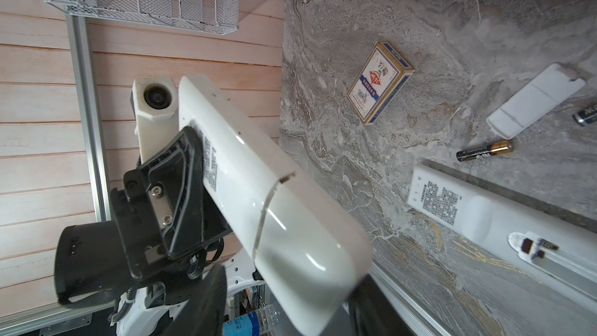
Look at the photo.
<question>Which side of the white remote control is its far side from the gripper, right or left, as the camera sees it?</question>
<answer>right</answer>
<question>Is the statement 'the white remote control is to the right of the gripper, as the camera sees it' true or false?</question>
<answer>true</answer>
